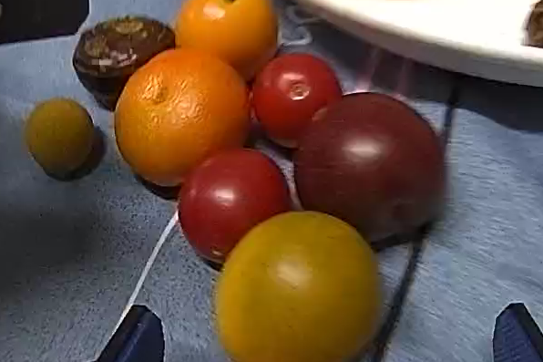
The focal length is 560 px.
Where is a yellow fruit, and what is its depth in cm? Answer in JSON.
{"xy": [299, 285], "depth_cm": 11.4}
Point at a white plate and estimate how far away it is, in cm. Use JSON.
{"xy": [461, 17], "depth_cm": 21.0}
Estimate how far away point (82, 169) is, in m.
0.182
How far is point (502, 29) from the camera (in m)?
0.204
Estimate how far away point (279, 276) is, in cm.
11.6
